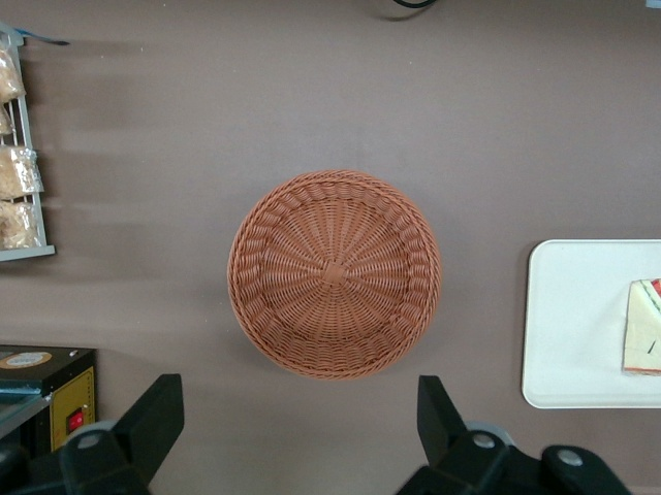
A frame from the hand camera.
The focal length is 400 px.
distance from camera to the tray located at (572, 330) in centimetres?
approx. 61.5 cm
What's the range from the camera to the sandwich located at (642, 328) in centimetres?
approx. 58.7 cm
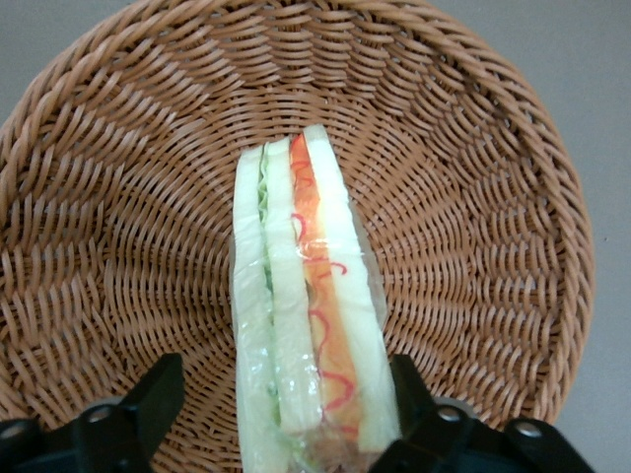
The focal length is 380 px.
distance from camera to the sandwich located at (306, 325) in centimetres?
approx. 12.7 cm
What's the range from the camera to point (296, 33) in centimetres?
approx. 18.1 cm
